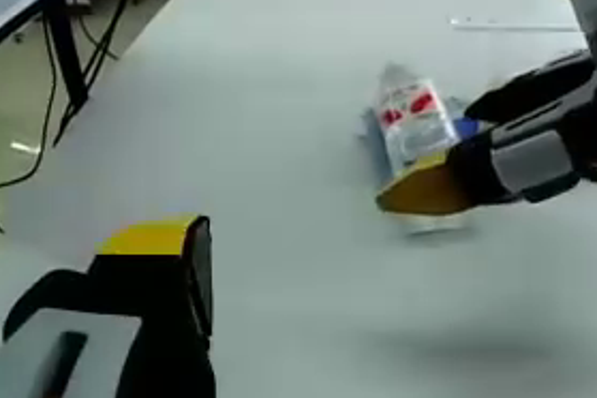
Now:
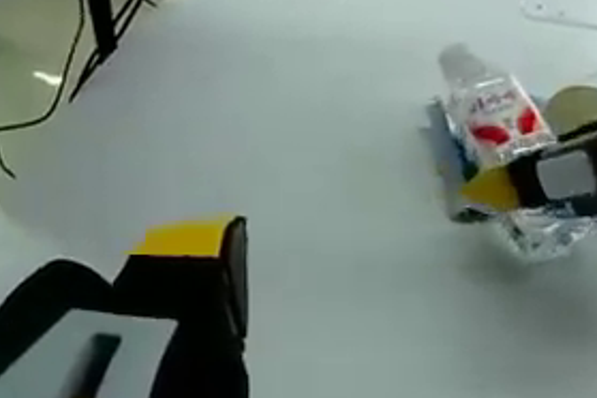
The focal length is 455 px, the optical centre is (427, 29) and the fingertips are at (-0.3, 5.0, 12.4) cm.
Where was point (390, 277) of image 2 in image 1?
[346, 271]
